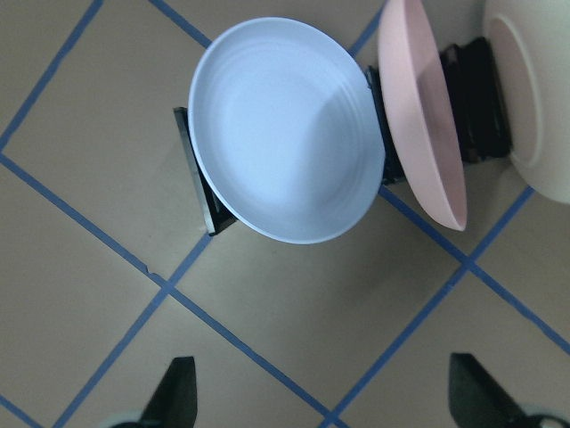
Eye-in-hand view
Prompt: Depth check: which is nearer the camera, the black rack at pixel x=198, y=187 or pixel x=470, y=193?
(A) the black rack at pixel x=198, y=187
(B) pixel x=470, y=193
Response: A

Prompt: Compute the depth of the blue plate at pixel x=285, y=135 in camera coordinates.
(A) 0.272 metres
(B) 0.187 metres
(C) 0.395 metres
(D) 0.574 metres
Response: C

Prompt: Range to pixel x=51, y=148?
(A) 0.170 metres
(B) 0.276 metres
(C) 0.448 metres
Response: C

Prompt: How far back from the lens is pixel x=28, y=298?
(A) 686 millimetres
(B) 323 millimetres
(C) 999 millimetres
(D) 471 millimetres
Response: D

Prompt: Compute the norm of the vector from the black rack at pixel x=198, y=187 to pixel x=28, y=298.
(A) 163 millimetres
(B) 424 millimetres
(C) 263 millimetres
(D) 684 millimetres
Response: C

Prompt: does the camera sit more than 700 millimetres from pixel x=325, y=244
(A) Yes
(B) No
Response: B

